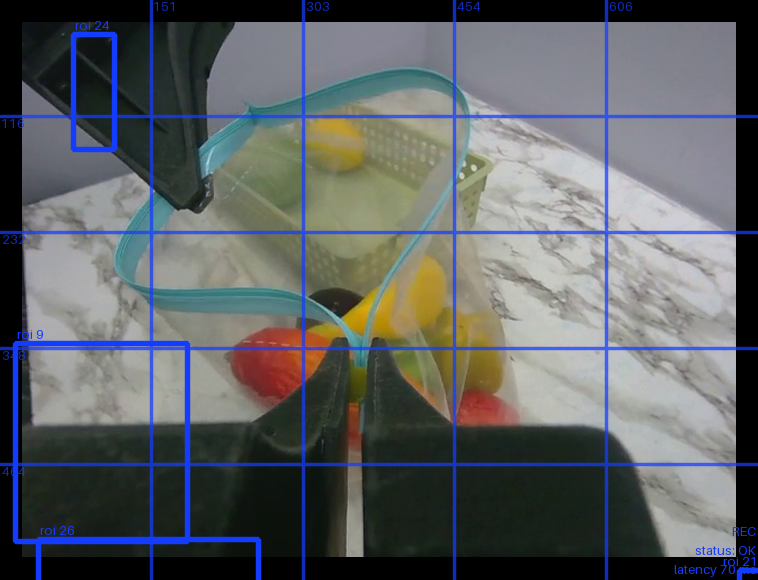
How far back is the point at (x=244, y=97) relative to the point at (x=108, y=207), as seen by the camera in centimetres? 12.5 centimetres.
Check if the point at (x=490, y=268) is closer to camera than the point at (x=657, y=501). Nope.
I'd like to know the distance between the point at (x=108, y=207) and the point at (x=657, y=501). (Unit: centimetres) 67.8 centimetres.
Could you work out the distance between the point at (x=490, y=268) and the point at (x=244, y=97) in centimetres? 50.5 centimetres.
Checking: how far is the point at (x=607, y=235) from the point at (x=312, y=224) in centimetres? 34.4 centimetres.
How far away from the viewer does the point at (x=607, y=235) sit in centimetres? 50.0 centimetres.
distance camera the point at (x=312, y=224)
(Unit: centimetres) 52.8 centimetres.
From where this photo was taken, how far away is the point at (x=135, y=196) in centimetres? 59.7 centimetres.
